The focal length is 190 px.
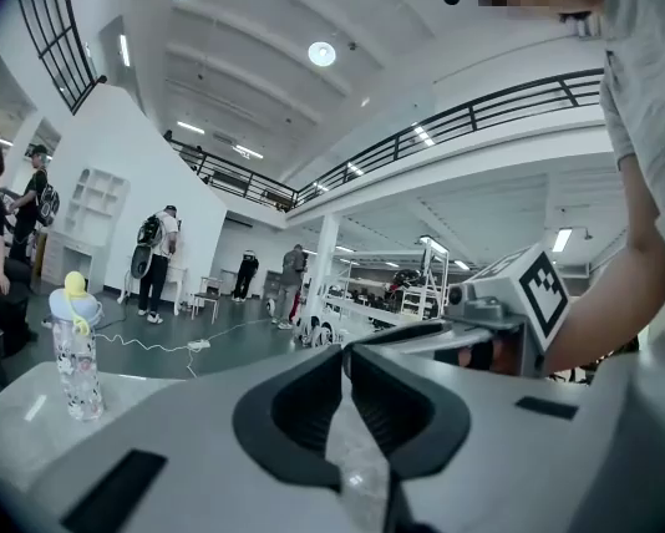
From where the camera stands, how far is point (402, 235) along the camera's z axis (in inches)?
184.74

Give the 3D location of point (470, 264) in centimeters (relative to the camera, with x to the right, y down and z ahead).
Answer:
(422.8, -0.3, 492.7)

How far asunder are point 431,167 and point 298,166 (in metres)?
5.592

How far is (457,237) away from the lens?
378.2cm

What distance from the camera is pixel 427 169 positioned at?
6.386 feet

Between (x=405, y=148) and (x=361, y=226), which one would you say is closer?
(x=405, y=148)

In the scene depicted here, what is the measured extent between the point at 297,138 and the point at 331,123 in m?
1.946

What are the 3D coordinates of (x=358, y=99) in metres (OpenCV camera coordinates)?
(0.612, -4.537, 3.946)

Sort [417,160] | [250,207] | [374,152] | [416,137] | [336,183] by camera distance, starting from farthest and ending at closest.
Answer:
1. [250,207]
2. [336,183]
3. [374,152]
4. [416,137]
5. [417,160]

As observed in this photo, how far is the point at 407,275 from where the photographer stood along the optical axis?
2.169 meters

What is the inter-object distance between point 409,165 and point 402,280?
1492 millimetres

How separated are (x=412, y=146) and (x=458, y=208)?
4.256ft

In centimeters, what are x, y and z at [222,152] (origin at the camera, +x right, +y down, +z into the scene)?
(-475.6, -471.2, 657.7)

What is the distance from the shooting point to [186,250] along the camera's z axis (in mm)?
2955

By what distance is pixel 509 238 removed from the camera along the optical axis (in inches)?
118.40

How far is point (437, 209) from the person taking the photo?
2.913 m

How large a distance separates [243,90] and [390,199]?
6028 millimetres

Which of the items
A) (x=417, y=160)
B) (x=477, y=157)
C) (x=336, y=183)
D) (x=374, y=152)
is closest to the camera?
(x=477, y=157)

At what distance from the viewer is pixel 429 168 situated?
1.933 meters

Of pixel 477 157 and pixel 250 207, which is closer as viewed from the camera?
pixel 477 157

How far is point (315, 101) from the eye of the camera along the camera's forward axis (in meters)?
4.570

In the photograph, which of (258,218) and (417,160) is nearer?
(417,160)

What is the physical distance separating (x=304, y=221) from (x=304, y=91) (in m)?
4.067
